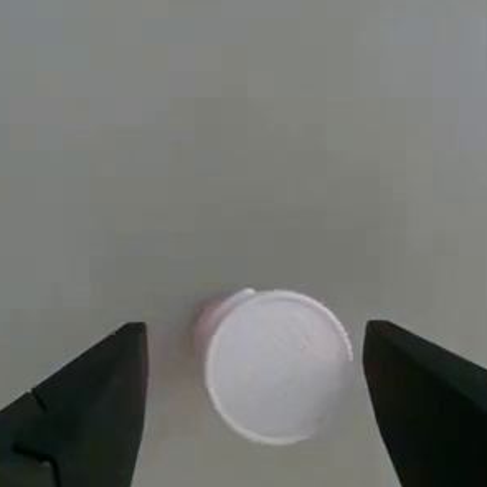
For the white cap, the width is 27mm.
